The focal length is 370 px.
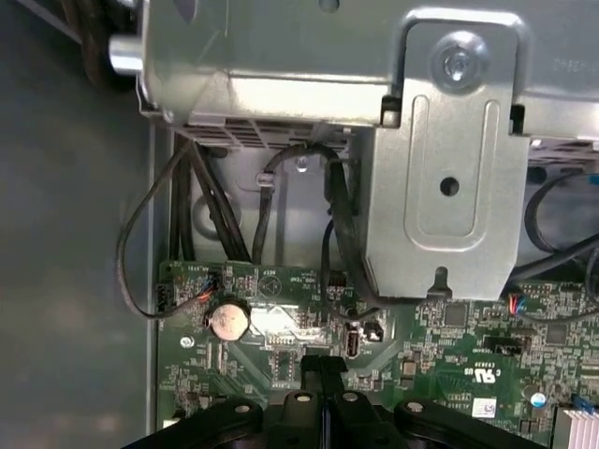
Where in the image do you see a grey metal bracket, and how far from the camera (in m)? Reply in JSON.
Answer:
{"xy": [449, 215], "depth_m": 0.115}

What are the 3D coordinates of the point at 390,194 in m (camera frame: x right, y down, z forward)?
(0.029, -0.011, 0.115)

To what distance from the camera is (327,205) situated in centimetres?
21.1

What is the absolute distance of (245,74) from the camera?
0.113 m

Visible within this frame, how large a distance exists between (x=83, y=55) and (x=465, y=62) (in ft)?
0.382

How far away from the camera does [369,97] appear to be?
0.114 meters

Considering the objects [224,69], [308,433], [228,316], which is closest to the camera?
[308,433]

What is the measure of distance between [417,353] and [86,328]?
6.45 inches

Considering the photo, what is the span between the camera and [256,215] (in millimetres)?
214

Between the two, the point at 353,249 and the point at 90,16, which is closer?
the point at 90,16

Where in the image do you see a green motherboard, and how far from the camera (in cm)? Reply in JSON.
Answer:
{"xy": [421, 368], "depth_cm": 20.7}

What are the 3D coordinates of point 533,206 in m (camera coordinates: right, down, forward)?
(0.119, -0.012, 0.185)

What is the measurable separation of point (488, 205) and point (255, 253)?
0.128m

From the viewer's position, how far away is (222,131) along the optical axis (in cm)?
14.9

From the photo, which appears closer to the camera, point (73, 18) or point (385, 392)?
point (73, 18)

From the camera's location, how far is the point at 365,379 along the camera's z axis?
0.680ft

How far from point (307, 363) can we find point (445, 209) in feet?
0.265

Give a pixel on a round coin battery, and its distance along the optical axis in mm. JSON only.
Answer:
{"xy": [229, 319], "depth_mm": 197}

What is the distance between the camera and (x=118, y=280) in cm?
16.0

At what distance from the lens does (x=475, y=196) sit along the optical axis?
115 mm
